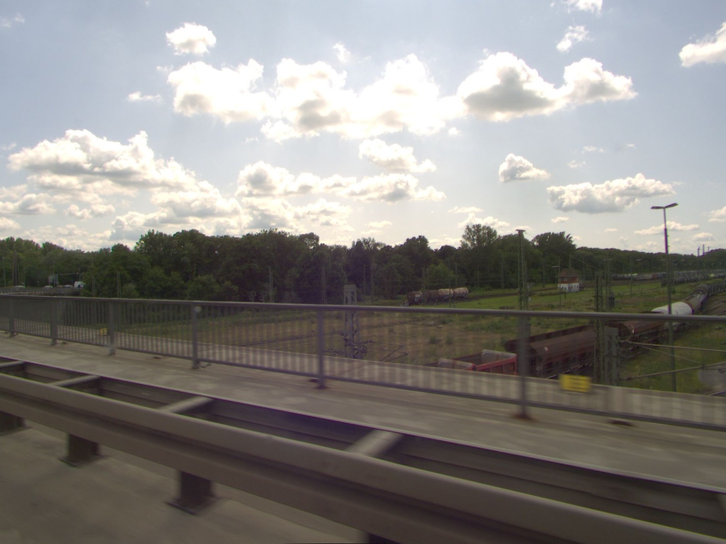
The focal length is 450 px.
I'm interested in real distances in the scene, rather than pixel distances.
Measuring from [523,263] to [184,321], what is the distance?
175 feet

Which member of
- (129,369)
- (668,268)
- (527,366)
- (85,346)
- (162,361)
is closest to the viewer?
(129,369)

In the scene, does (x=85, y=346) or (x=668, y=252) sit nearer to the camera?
(x=85, y=346)

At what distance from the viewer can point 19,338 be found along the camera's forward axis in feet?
32.1

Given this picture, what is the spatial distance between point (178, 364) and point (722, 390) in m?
43.8

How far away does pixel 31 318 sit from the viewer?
974 cm

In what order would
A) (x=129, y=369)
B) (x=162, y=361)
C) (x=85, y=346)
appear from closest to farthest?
(x=129, y=369) < (x=162, y=361) < (x=85, y=346)

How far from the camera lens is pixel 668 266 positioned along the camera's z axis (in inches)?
920

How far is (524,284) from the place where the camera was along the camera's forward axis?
55.1 metres

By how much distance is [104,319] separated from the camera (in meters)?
8.03

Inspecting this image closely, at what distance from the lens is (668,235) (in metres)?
23.5

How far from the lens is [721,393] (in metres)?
35.7

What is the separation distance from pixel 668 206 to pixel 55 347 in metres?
26.5

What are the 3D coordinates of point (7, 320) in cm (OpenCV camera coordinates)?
(-890, 117, 1057)

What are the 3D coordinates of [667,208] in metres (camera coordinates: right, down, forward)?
(15.25, -3.07, 23.47)

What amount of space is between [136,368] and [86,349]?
8.58ft

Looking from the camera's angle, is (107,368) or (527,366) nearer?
(107,368)

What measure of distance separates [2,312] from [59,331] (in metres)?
3.40

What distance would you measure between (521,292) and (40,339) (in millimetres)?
52701

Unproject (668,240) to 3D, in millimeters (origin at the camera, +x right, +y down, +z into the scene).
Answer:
(15306, -1529, 23493)

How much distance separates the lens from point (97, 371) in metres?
6.40

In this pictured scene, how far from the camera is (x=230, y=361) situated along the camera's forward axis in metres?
7.10

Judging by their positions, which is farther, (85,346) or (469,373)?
(469,373)
